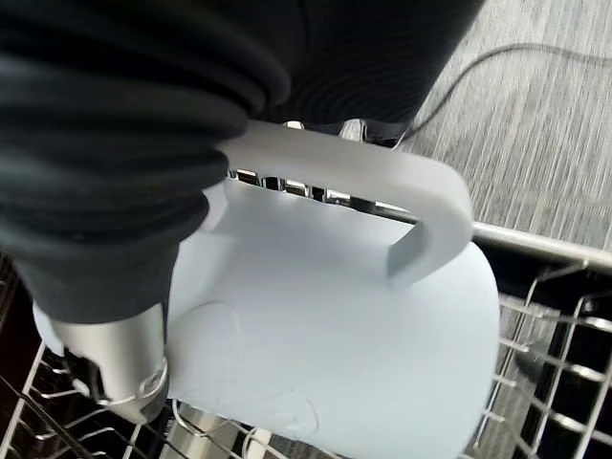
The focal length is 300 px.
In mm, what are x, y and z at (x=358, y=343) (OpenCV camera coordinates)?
(21, 31, 95)

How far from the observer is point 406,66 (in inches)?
2.37

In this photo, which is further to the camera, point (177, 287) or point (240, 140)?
point (177, 287)

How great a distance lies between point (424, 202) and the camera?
0.063 m

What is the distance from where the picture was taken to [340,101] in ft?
0.219

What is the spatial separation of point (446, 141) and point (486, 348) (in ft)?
1.962

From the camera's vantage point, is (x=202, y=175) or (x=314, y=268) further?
(x=314, y=268)

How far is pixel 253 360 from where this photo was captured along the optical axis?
98 mm

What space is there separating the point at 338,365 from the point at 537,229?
583 millimetres

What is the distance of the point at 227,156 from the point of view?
2.39 inches

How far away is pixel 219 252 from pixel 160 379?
0.041 m

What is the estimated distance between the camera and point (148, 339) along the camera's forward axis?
2.86 inches

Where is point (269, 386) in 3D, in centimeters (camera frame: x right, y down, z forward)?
(-0.7, 4.6, 9.9)

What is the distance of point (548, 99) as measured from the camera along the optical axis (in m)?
0.533

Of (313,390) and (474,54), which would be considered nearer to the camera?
(313,390)

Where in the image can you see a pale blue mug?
(336, 325)

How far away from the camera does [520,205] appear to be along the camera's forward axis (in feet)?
1.727
